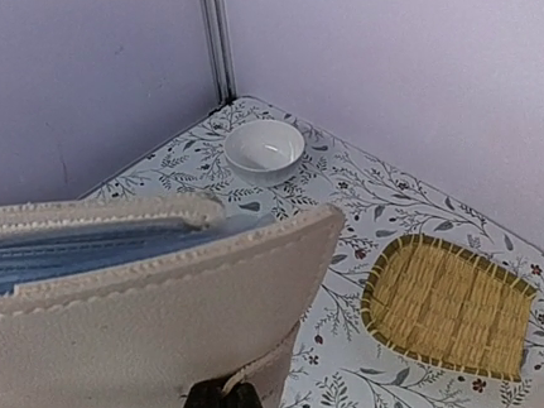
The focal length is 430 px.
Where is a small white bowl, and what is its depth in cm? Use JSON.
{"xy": [264, 148], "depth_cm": 66.8}
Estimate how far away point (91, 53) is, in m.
0.648
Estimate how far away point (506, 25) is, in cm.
38.4
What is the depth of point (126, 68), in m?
0.705
